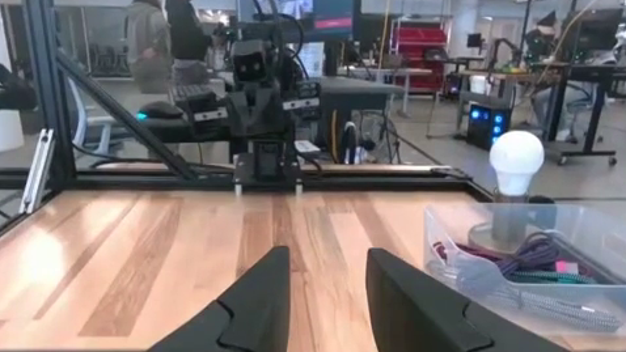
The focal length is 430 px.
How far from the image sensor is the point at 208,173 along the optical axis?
2.457ft

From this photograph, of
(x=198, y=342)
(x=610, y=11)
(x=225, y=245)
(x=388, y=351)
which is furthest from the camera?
(x=610, y=11)

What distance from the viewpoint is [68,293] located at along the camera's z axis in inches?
16.19

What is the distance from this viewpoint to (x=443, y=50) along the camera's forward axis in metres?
4.728

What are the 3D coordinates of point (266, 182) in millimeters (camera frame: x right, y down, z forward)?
(-81, 12, 725)

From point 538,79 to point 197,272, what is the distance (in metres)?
4.045

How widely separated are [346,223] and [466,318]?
548 mm

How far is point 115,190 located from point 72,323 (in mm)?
379

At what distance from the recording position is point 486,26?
4.788m

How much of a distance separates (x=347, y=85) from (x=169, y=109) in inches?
19.08

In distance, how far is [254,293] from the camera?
3.00 inches

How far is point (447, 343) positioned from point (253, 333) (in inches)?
1.15

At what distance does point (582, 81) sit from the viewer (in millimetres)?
3771

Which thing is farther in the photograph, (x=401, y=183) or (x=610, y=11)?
(x=610, y=11)

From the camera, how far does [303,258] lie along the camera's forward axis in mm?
509

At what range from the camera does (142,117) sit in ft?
3.229

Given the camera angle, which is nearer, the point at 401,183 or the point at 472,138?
the point at 401,183

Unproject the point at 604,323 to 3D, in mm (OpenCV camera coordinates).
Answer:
(257, 131, 385)

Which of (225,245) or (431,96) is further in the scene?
(431,96)

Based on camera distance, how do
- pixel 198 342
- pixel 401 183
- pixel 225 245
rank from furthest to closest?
pixel 401 183 → pixel 225 245 → pixel 198 342

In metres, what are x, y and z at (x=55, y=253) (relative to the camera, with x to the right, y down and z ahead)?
(-0.311, 0.093, 0.489)

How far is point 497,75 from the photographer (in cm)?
394.8

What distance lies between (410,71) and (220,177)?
4241 millimetres
